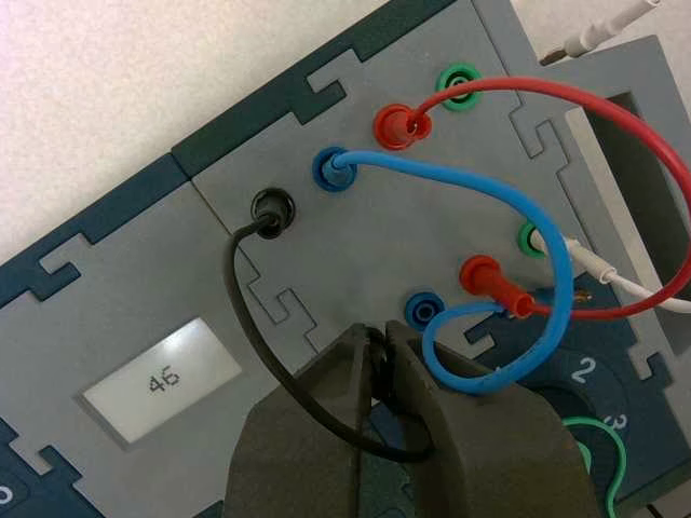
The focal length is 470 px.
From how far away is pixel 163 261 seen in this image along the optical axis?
147 millimetres

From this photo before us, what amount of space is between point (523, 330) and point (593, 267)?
45mm

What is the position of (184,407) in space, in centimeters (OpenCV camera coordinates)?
(-5.6, 5.2, 16.1)

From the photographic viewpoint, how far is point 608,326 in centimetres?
17.1

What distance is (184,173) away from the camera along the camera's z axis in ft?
0.47

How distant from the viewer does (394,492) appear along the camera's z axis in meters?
0.18

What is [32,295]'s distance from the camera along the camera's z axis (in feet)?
0.48

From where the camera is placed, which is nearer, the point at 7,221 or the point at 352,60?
the point at 352,60

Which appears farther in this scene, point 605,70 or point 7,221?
point 7,221

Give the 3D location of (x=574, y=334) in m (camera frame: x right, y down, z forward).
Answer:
(0.084, 0.027, 0.170)

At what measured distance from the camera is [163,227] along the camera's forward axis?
145 millimetres

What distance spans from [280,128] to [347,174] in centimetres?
2.4

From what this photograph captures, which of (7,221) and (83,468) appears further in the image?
(7,221)

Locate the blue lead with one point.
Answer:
(526, 206)

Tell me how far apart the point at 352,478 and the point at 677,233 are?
16.3cm

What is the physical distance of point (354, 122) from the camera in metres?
0.14

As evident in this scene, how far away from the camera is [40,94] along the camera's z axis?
0.689ft

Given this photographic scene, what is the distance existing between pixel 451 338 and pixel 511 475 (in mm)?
97
